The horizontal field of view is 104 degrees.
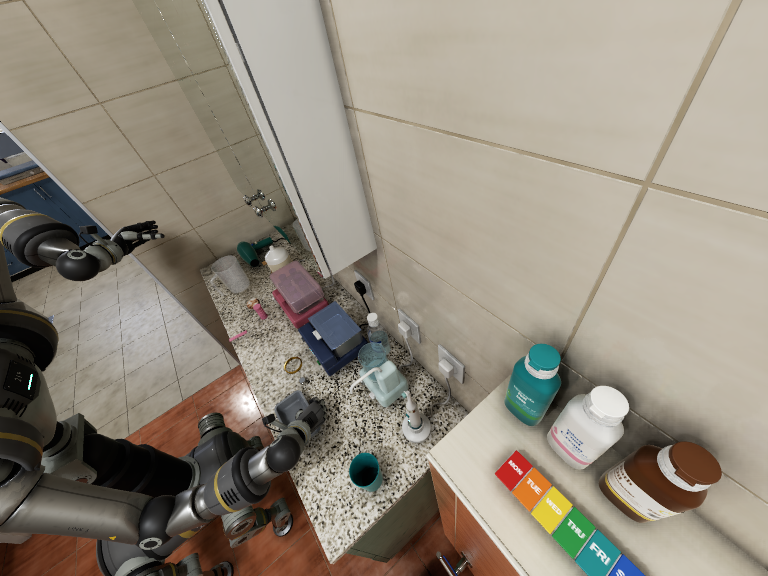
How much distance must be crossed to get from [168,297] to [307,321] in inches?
94.12

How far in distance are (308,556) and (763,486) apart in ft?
5.351

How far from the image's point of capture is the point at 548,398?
39.2 centimetres

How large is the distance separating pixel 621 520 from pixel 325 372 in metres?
0.801

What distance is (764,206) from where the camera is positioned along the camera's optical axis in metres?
0.189

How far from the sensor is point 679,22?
17.7 centimetres

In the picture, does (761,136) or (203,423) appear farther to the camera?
(203,423)

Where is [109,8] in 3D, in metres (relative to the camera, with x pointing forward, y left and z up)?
(0.961, 0.876, 0.892)

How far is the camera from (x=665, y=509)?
1.035ft

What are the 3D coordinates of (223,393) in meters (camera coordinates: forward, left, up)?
(2.004, 1.068, -0.702)

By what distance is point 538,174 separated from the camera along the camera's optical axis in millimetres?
299

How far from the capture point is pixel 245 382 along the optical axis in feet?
6.673

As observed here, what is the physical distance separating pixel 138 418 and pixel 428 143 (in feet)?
8.303

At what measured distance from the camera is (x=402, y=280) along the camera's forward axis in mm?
723

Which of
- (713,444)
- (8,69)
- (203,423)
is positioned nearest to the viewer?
(713,444)

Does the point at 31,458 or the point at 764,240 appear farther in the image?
the point at 31,458

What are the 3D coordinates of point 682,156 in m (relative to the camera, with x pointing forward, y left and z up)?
(0.207, -0.205, 0.091)

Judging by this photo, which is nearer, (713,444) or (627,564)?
(713,444)

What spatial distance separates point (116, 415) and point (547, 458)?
2653 mm

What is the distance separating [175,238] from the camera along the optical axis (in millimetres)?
1406

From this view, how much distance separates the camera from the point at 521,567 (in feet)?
1.197

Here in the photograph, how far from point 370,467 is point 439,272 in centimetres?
56.6

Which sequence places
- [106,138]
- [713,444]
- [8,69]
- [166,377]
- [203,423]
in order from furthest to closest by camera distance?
[166,377]
[203,423]
[106,138]
[8,69]
[713,444]
